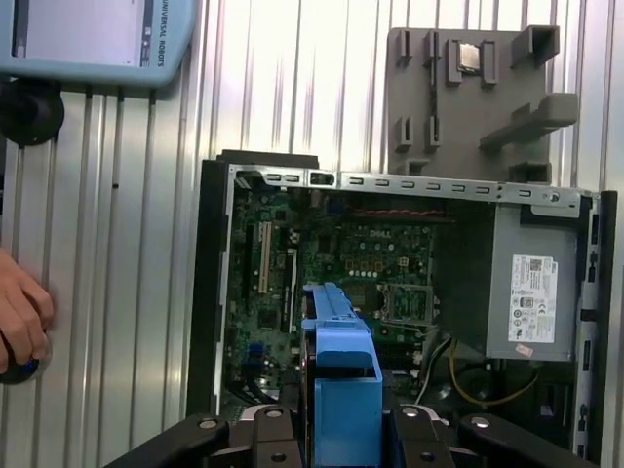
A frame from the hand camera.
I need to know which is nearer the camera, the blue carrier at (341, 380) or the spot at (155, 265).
blue carrier at (341, 380)

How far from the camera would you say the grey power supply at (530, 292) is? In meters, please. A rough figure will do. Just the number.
0.35

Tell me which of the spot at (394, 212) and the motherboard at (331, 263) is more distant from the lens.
motherboard at (331, 263)

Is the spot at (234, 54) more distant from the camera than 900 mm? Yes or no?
no

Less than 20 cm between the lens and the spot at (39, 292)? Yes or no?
no

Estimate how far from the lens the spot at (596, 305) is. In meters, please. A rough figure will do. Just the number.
0.34

